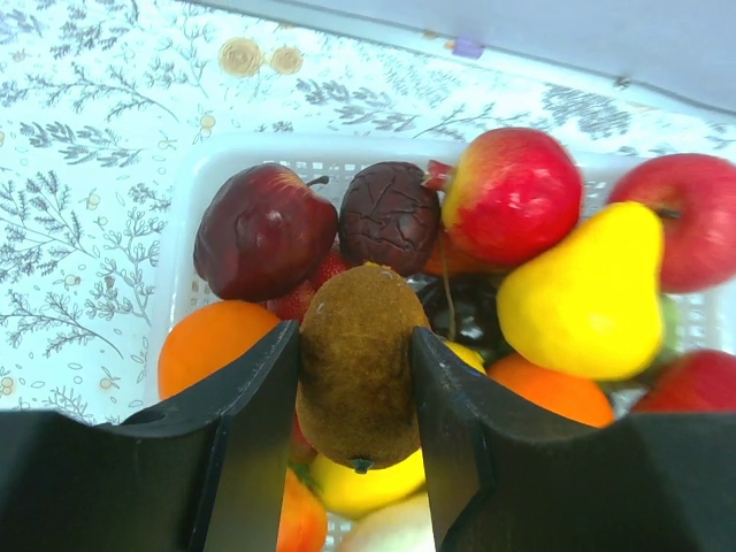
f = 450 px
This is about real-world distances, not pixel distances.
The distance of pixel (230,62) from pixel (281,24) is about 5.7 cm.
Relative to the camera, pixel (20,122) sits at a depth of 38.3 cm.
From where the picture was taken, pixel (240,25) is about 39.7 cm away.
